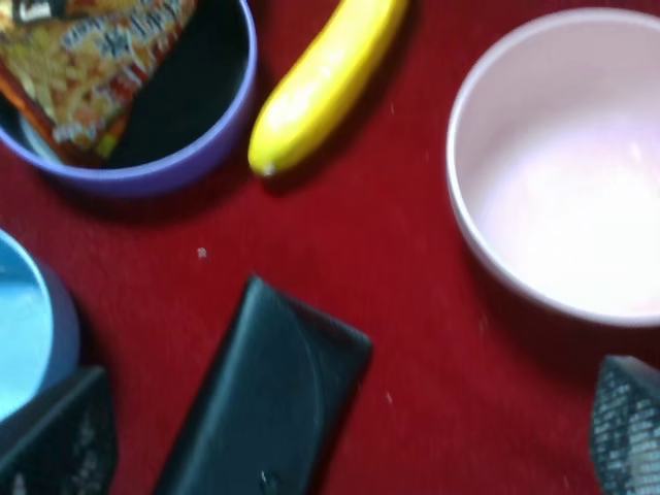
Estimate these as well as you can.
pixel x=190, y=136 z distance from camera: 346 millimeters
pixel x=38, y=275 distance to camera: 266 millimeters
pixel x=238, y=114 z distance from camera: 324 millimeters
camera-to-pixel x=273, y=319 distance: 291 millimeters
